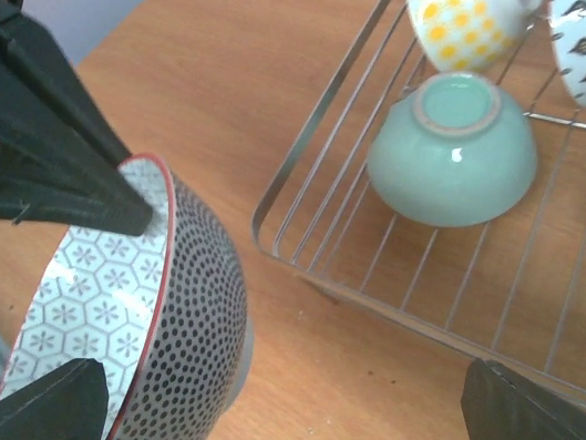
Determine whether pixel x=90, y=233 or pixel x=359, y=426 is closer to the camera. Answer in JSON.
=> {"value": "pixel x=90, y=233"}
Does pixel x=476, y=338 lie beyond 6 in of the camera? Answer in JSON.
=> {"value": true}
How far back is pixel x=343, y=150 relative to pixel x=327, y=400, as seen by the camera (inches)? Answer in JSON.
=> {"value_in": 4.0}
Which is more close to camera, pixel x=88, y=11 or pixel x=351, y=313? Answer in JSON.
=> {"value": "pixel x=351, y=313"}
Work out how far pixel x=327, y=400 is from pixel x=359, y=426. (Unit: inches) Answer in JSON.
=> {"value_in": 1.0}
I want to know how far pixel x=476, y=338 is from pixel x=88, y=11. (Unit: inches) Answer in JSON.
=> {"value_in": 24.8}
